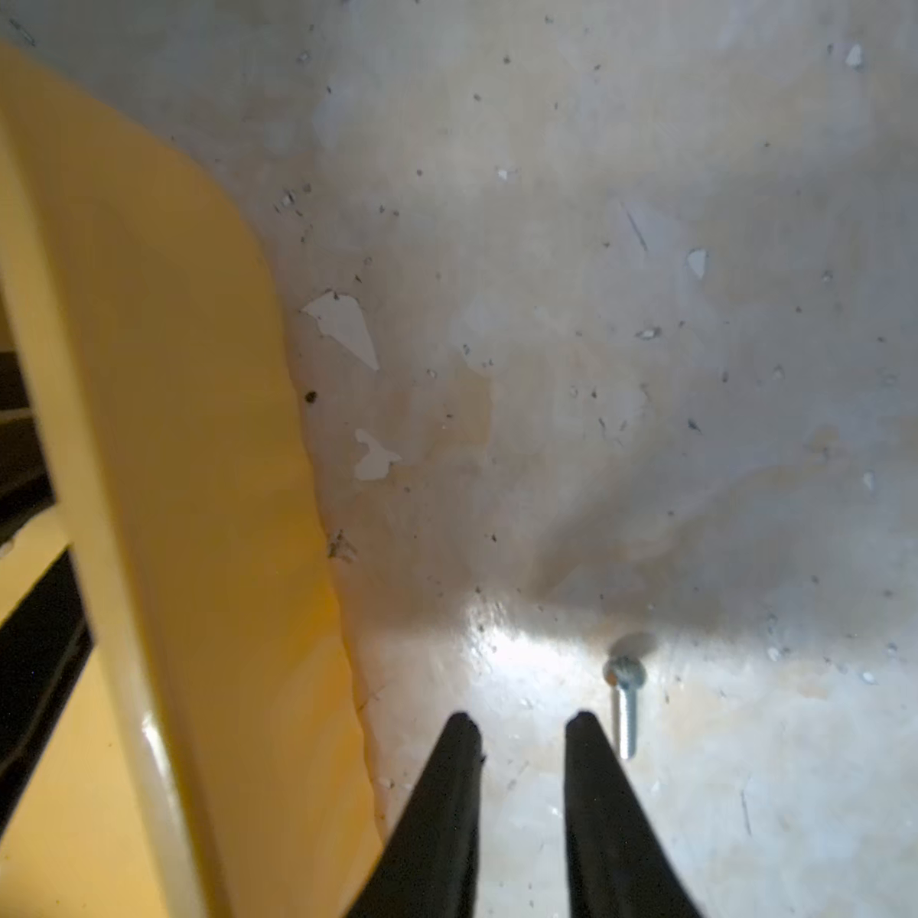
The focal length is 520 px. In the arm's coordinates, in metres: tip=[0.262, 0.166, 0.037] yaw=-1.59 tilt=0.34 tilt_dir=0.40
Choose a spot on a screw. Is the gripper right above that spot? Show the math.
Screw: at (624, 667)
Where the gripper would land: (512, 659)
Offset right in the picture ≈ 0.026 m
Offset up in the picture ≈ 0.000 m
Picture right, in the arm's axes = (cos(yaw), sin(yaw)) = (cos(-1.59), sin(-1.59)) = (-0.019, -1.000)
Picture up, in the arm's axes = (-sin(yaw), cos(yaw)) = (1.000, -0.019)
Move = offset right * picture right + offset up * picture up = 0.026 * (-0.019, -1.000) + 0.000 * (1.000, -0.019) = (0.000, -0.026) m
Target = tip + move = (0.262, 0.166) + (0.000, -0.026) = (0.262, 0.140) m
Distance to move = sqrt(0.000^2 + (-0.026)^2) = 0.026 m
Lined up (within 0.02 m)? 0.026 >= 0.02, so no
